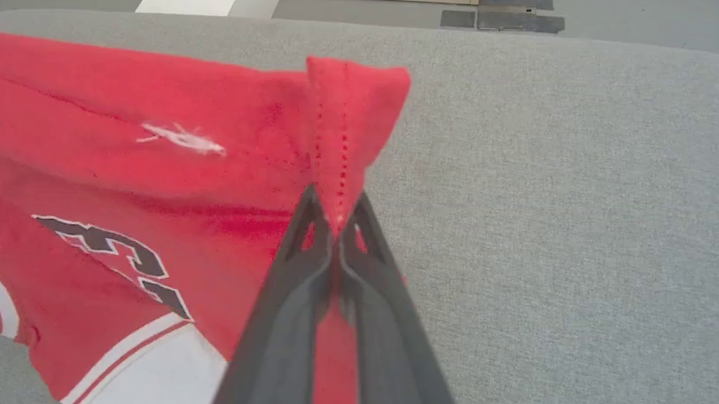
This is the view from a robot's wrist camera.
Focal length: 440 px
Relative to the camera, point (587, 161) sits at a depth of 38 cm.
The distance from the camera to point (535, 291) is 34 cm.
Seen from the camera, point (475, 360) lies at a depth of 32 cm.
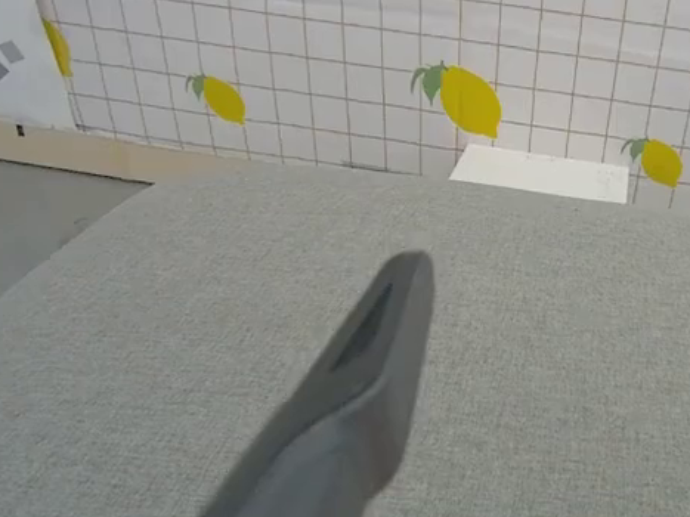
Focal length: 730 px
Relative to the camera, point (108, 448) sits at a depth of 29 cm.
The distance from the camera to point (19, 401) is 32 cm.
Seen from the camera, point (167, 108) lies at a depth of 109 cm.
